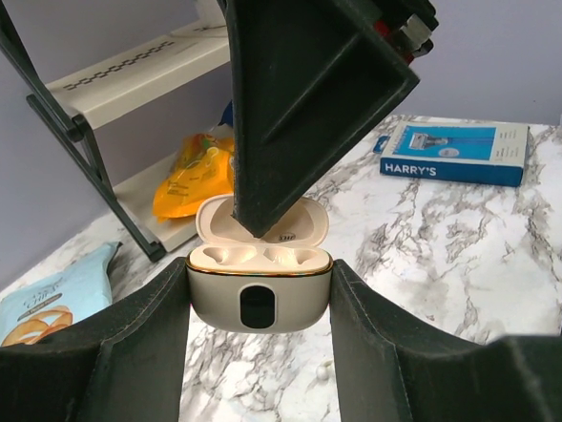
More than 0.2 m between the camera and the charging case? Don't guess: give unknown if it isn't shown. Answer: no
Is a blue box visible? Answer: yes
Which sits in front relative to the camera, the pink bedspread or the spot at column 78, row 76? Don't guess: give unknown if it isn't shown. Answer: unknown
